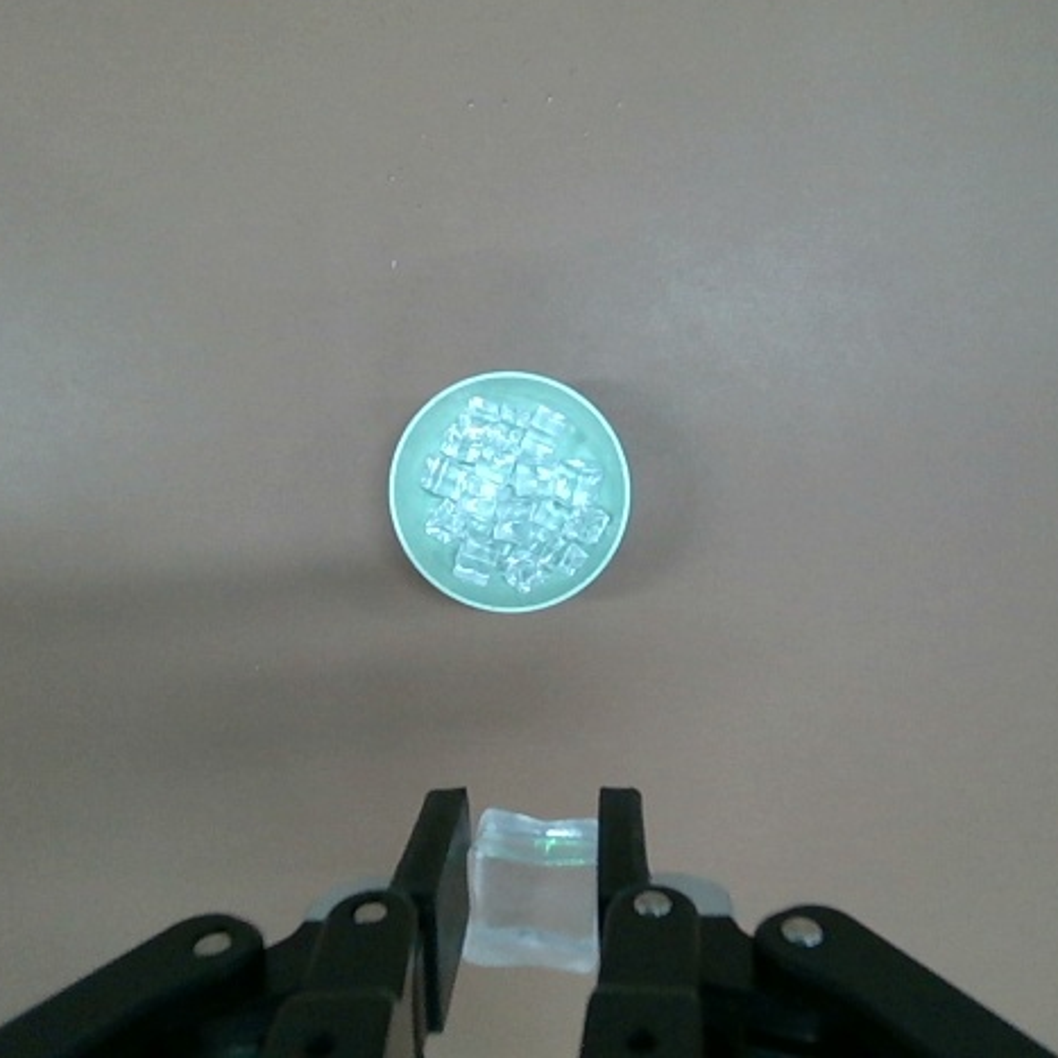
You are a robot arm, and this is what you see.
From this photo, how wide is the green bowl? Maybe 136mm.
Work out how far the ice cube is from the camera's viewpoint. 156mm, roughly.
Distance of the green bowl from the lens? 503mm.
